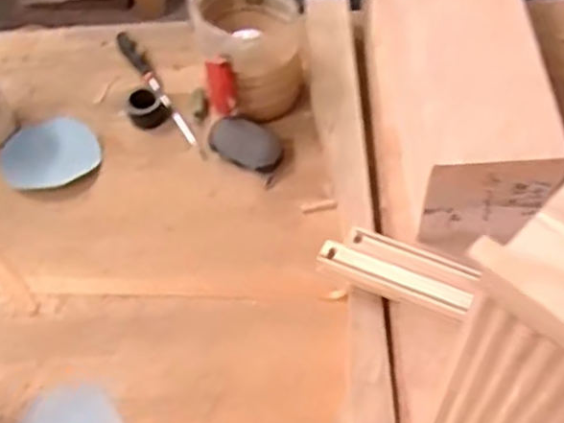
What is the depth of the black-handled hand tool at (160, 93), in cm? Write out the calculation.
Opposite edges: (116, 35), (205, 155)
Actual size across the line of sight: about 18.9 cm
Size in pixels = sqrt((205 - 116)^2 + (155 - 35)^2) = 149 px
Focal length: about 720 px
Depth = focal length * actual size / size in pixels = 720 * 18.9 / 149 = 91.3 cm
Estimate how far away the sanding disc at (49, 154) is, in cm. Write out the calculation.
Opposite edges: (0, 168), (99, 141)
Actual size across the line of sight: about 12.3 cm
Size in pixels = sqrt((99 - 0)^2 + (168 - 141)^2) = 103 px
Depth = focal length * actual size / size in pixels = 720 * 12.3 / 103 = 86.0 cm
